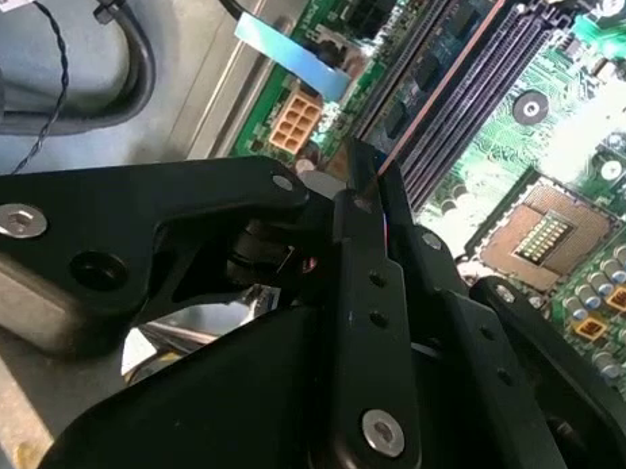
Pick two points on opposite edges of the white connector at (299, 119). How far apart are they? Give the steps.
Actual span ~ 1.1 cm
Edges: (282, 111), (314, 127)
Span in pixels = sqrt((314 - 282)**2 + (127 - 111)**2) = 36 px
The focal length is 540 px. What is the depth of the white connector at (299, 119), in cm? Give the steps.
Depth = focal length * actual span / span in pixels = 540 * 1.1 / 36 = 16.5 cm
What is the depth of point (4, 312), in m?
0.066
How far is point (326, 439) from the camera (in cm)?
6.1
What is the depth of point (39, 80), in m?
0.182
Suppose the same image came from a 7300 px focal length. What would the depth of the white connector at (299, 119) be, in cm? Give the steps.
Depth = focal length * actual span / span in pixels = 7300 * 1.1 / 36 = 223.1 cm
